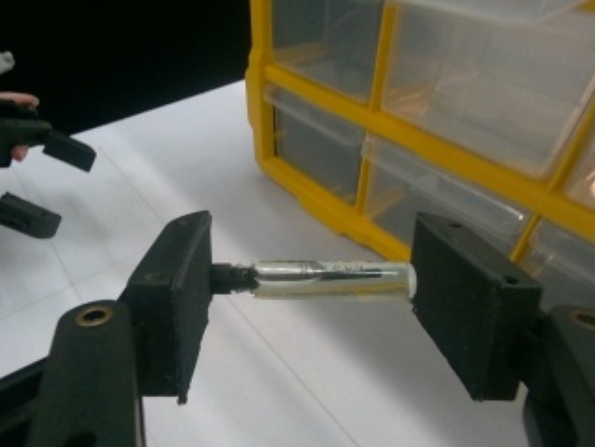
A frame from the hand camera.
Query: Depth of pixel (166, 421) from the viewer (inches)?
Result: About 9.5 inches.
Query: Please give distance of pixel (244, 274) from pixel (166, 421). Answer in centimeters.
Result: About 20.4 centimeters.
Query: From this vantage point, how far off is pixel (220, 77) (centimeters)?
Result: About 142.4 centimeters.
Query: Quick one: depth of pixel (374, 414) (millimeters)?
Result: About 250 millimeters.
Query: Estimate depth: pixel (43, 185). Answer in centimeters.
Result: About 40.7 centimeters.
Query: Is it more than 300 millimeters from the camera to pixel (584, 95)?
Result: No.
